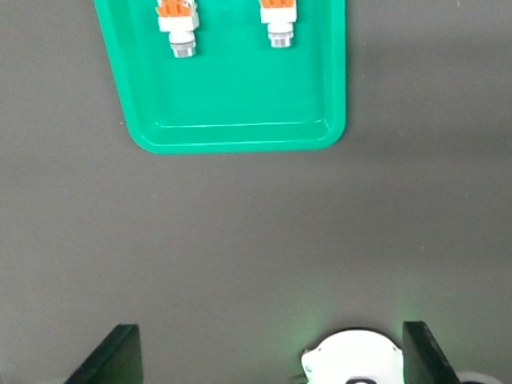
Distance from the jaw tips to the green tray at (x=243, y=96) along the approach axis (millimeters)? That'd be 395 mm.
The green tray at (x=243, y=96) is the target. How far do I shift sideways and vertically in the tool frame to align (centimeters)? To line the gripper up with the green tray at (x=243, y=96) in its own frame, it should move 6.2 cm left and 13.3 cm up.
